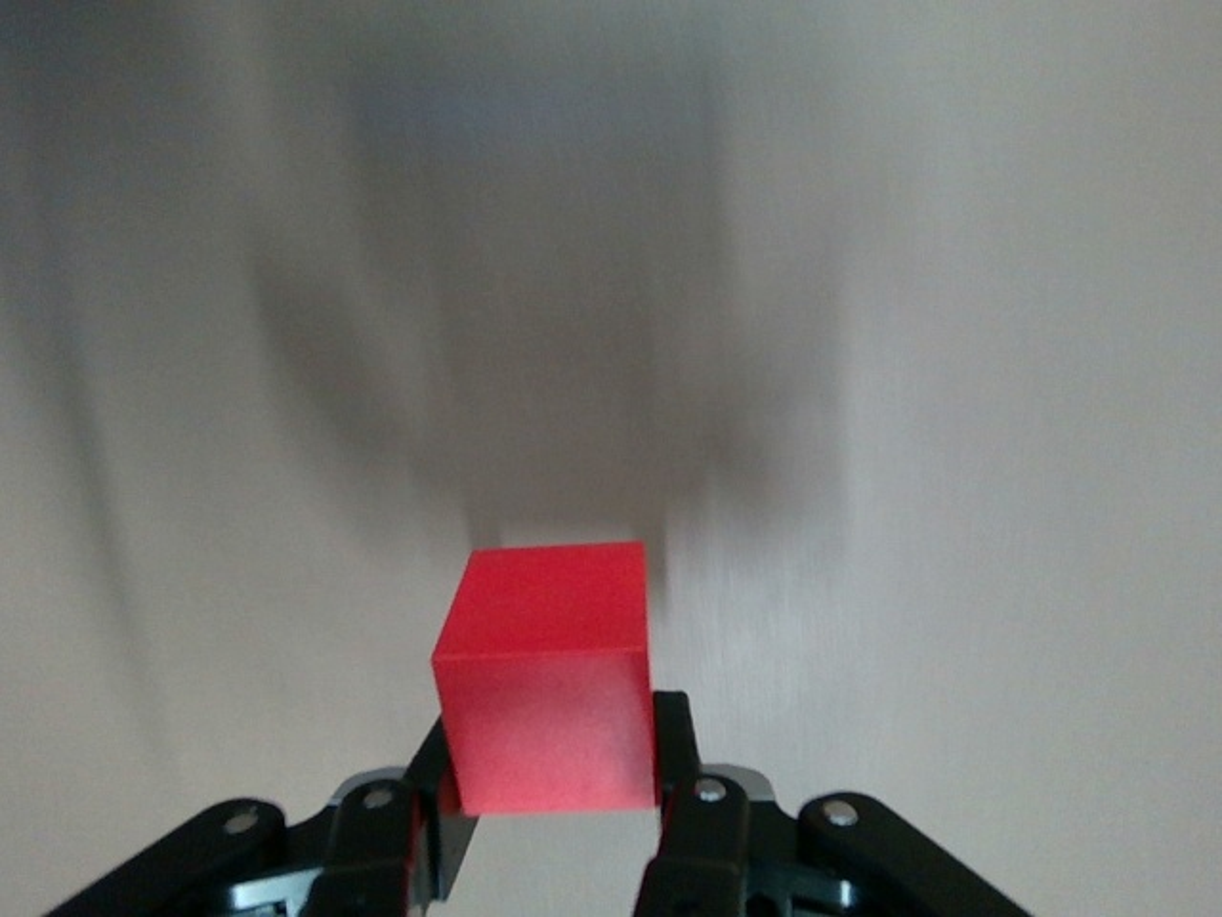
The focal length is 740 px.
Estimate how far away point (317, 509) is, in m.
0.20
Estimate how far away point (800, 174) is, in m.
0.17
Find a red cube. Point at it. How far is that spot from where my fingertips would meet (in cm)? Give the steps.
Where the fingertips would meet: pixel (567, 730), depth ~ 16.4 cm
Red cube: pixel (541, 658), depth ~ 11.8 cm
Ahead = object depth - fingertip depth = 11.8 - 16.4 = -4.6 cm
Right of the fingertips ~ -0.1 cm
Down from the fingertips ~ -2.8 cm
Straight-line distance = sqrt(ahead**2 + right**2 + down**2) = sqrt((-4.6)**2 + (-0.1)**2 + (-2.8)**2) = 5.4 cm
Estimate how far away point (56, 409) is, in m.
0.20
